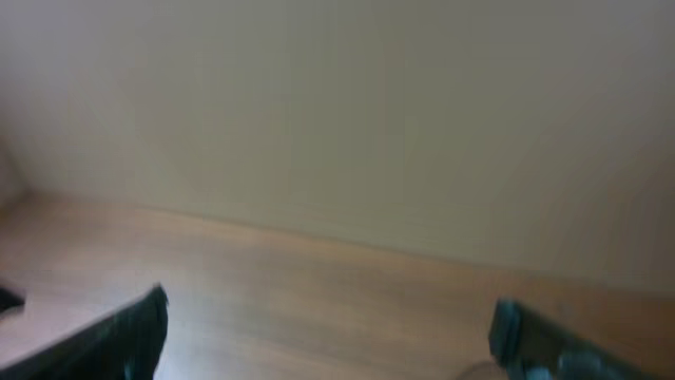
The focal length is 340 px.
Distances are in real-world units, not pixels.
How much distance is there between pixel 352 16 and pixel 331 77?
0.088 metres

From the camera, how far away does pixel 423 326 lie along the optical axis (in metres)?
0.509

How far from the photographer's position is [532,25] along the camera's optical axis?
1.288 feet

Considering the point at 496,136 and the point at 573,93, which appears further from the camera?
the point at 496,136

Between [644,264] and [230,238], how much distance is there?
2.337ft

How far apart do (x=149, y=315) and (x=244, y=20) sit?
0.489 m

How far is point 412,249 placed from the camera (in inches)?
24.92

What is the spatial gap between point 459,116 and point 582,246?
1.009ft

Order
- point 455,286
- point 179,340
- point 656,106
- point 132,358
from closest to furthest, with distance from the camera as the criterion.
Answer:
point 132,358 → point 656,106 → point 179,340 → point 455,286

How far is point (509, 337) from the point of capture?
0.086m

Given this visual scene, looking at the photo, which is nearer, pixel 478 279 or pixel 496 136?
pixel 496 136

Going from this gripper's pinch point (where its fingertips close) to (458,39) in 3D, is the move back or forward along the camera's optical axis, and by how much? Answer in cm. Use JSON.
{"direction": "forward", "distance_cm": 32.8}

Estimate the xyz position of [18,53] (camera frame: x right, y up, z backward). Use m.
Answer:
(-0.589, 0.254, -0.634)

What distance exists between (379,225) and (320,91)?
0.272 metres

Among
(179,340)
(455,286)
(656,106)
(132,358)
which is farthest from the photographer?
(455,286)

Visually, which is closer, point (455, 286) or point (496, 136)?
point (496, 136)

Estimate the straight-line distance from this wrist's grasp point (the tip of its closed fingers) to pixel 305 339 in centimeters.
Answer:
44.7

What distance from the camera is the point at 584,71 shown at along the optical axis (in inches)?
15.90

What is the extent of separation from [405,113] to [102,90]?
556 millimetres

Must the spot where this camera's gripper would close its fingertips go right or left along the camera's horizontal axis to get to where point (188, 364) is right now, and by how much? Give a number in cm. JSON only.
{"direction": "left", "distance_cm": 20.4}

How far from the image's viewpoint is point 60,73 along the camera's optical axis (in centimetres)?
63.5

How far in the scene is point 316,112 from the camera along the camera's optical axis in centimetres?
53.7

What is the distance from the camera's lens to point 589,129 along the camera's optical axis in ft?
1.447

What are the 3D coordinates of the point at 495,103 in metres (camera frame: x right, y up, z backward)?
(0.216, 0.114, -0.456)

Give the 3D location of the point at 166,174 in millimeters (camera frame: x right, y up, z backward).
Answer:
(-356, 30, -723)

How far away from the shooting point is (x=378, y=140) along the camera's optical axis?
53.8cm

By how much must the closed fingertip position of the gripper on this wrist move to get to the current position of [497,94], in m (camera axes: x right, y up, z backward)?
(0.215, 0.159, -0.353)
